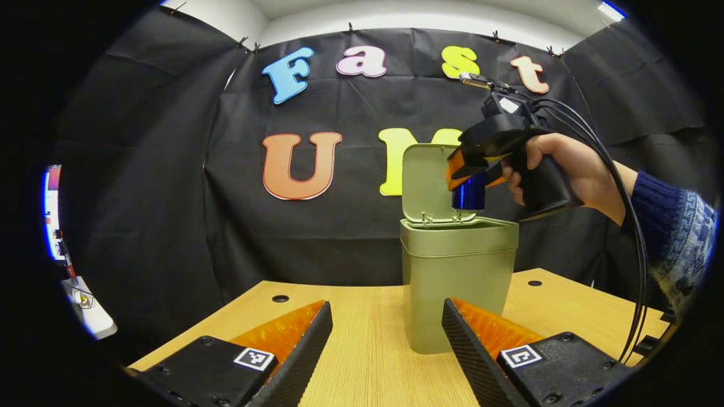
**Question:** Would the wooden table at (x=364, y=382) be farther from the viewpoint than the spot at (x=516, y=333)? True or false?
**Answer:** true

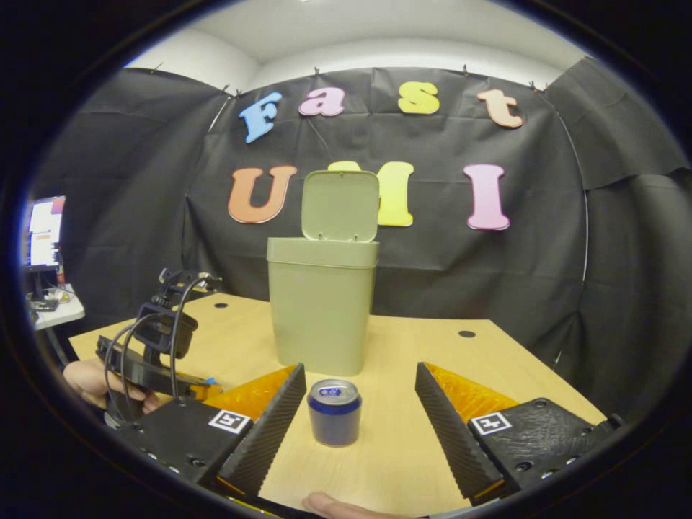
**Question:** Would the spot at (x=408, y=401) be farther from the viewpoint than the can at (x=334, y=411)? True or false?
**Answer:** true

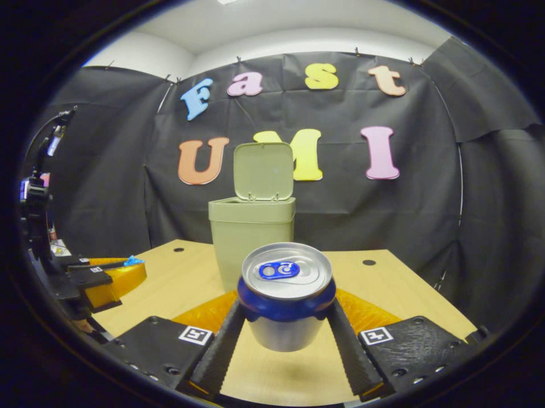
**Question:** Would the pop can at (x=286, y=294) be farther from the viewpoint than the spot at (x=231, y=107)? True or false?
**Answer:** false

